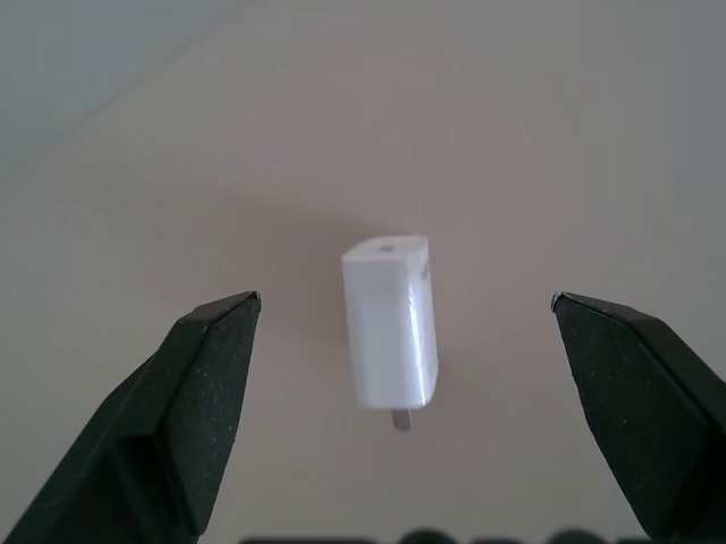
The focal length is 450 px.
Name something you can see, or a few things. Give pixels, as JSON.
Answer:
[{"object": "white charger", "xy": [390, 323]}]

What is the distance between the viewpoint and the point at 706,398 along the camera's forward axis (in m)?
0.062

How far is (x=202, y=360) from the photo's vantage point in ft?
0.234

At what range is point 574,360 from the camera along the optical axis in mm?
96

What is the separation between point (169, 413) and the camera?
0.202 feet

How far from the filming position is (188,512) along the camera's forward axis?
0.066 meters

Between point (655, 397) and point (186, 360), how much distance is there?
7.2 centimetres

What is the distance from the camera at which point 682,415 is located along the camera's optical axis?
63mm

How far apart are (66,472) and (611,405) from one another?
87mm

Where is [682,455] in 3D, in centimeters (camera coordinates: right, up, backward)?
(4.5, -2.6, -6.3)

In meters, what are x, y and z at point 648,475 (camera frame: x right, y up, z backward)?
(0.045, -0.032, -0.070)

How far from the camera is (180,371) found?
67 mm

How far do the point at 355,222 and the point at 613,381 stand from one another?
0.377 ft

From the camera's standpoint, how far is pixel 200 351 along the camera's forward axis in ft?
0.233
